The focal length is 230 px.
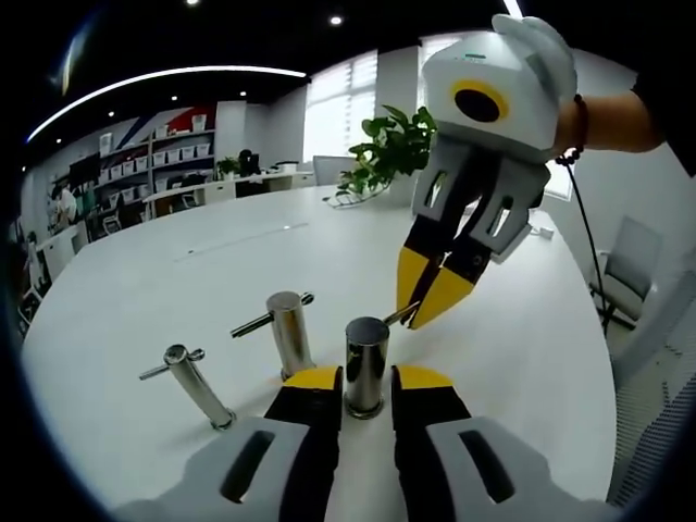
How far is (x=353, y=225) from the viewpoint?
0.484 metres

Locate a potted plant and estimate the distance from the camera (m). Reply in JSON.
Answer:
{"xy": [389, 147], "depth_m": 0.667}

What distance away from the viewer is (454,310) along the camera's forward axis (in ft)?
0.724

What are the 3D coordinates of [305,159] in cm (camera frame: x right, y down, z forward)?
(-114.8, -213.2, 423.4)

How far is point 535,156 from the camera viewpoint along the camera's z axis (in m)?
0.084

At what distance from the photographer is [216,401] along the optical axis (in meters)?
0.088

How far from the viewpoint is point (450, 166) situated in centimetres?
12.5

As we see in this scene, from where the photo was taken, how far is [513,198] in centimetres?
10.4

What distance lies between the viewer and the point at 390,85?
2.395m

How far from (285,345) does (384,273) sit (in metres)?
0.189

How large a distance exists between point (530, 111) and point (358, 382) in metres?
0.149

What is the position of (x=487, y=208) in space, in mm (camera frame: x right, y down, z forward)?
(71, -32, 114)

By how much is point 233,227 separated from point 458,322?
48.3cm

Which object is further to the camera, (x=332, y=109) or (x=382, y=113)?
(x=332, y=109)

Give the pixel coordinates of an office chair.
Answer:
(625, 270)

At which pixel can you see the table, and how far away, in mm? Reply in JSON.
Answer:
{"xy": [163, 272], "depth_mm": 256}

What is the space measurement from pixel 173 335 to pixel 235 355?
0.252 feet

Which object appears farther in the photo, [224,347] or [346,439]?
[224,347]

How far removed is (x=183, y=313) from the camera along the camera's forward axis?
183 mm

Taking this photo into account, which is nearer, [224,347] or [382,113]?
[224,347]
